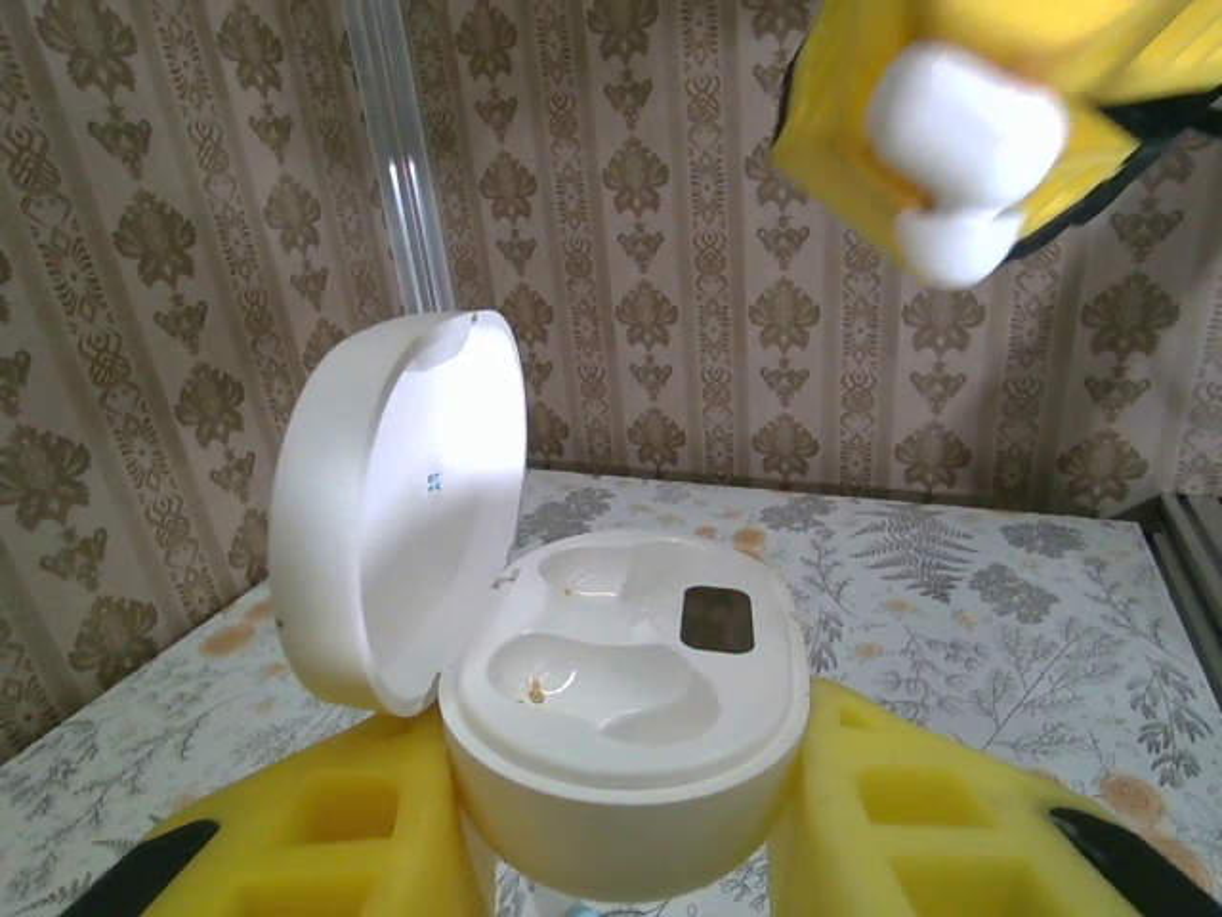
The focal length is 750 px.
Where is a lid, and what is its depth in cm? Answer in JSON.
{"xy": [396, 491], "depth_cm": 8.2}
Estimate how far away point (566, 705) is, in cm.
7.8
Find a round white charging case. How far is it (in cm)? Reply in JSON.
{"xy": [617, 679], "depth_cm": 8.1}
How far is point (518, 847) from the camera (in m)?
0.069
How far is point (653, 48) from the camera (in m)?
0.660
